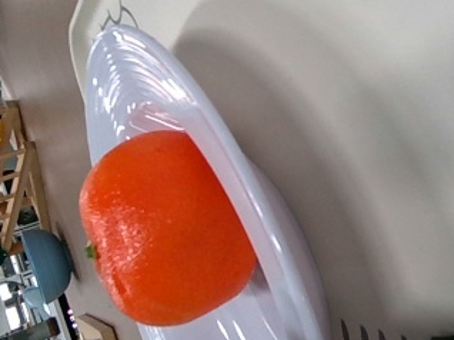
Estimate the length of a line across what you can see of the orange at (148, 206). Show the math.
Real size ≈ 6.8 cm
Endpoints: (116, 147), (205, 313)
Size in the image = √((205 - 116)² + (313 - 147)²) = 188 px
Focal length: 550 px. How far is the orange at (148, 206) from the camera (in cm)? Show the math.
Depth = focal length · real size / size in the image = 550 · 6.8 / 188 = 19.9 cm
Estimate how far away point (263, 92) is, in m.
0.191
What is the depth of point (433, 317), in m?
0.147
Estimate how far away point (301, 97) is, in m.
0.172
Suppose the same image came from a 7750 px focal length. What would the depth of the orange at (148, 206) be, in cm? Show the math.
Depth = focal length · real size / size in the image = 7750 · 6.8 / 188 = 280.3 cm
